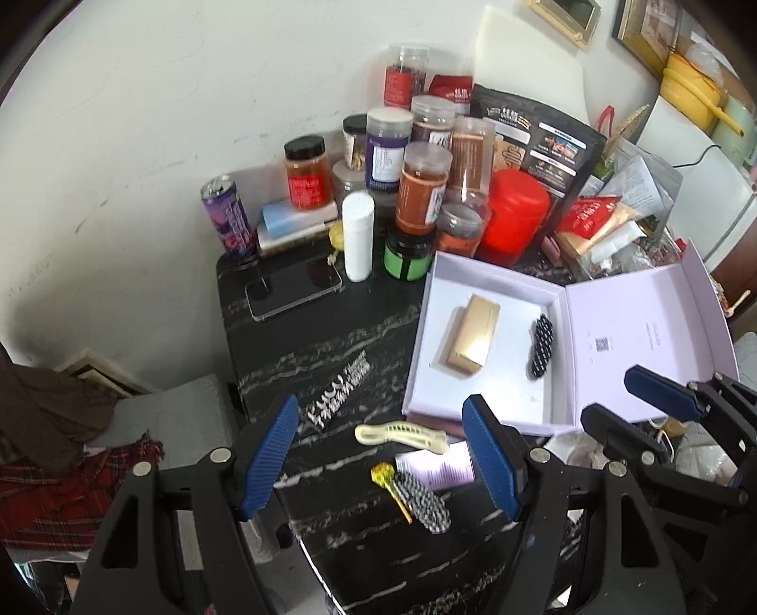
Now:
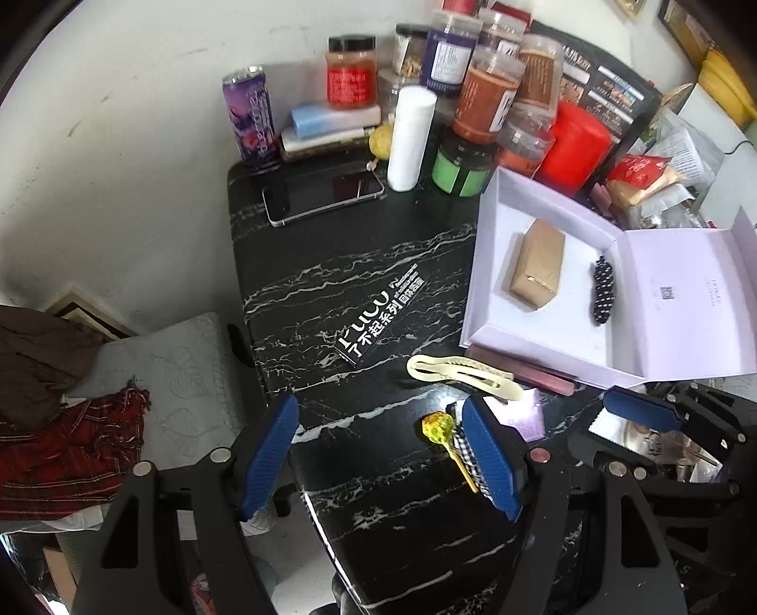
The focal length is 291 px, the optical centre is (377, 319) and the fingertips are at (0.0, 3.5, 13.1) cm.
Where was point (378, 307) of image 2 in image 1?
[334, 388]
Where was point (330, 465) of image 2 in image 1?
[307, 502]
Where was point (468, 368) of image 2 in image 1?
[405, 431]
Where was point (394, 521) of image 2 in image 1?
[357, 542]
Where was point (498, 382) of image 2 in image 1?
[429, 441]
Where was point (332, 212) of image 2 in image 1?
[300, 307]
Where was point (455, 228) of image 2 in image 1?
[401, 312]
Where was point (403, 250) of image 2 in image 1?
[357, 336]
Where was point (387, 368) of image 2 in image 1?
[345, 433]
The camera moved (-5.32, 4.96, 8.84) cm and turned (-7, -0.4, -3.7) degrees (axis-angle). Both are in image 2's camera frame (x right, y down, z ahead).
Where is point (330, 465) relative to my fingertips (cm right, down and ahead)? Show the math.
Match in image 1: (307, 502)
Lens distortion: too large to triangulate
Depth by eye ≈ 22.5 cm
Right of the camera ≈ -4.1 cm
Down from the camera ≈ 12.5 cm
From the fingertips = (right, down, depth) - fingertips = (-4.1, 12.5, 22.5) - (0.0, 3.5, 13.1) = (-4.1, 9.0, 9.4) cm
Between the fingers? no
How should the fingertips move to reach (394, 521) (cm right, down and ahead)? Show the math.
Match in image 1: (357, 542)
Lens distortion: too large to triangulate
Depth by eye ≈ 21.0 cm
Right of the camera ≈ 1.5 cm
Down from the camera ≈ 17.6 cm
From the fingertips = (right, down, depth) - fingertips = (1.5, 17.6, 21.0) - (0.0, 3.5, 13.1) = (1.5, 14.1, 7.9) cm
Between the fingers? no
